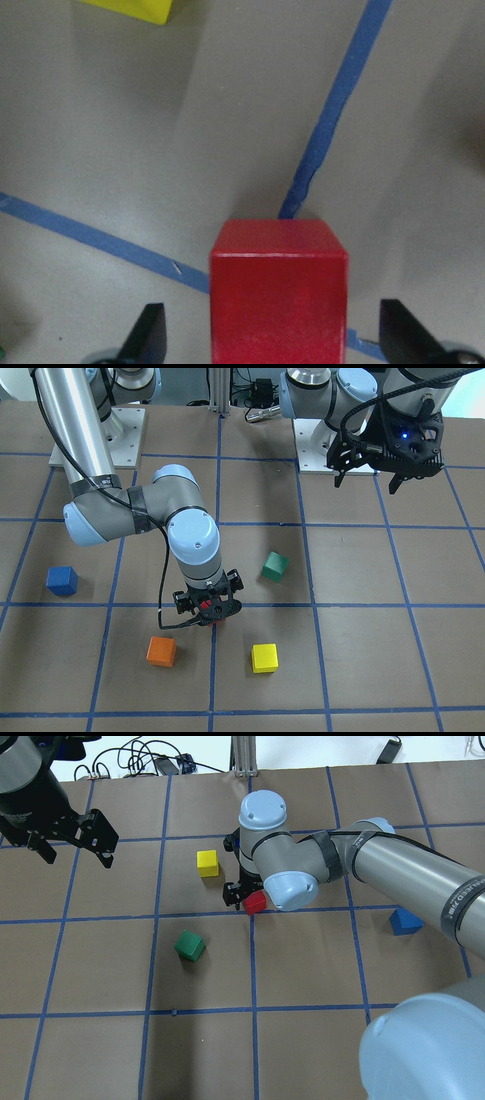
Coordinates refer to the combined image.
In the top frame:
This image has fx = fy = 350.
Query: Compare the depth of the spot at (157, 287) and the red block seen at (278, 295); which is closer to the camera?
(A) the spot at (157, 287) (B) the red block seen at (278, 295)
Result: B
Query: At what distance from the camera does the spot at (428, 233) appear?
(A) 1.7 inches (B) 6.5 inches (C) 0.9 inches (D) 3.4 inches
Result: B
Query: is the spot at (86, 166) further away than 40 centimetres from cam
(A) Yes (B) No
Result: B
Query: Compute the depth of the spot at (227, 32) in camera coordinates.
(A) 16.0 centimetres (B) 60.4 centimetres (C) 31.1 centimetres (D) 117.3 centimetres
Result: A
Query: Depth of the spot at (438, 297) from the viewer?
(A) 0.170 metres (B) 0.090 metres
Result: A
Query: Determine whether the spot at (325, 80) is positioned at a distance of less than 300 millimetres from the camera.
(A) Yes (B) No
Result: A
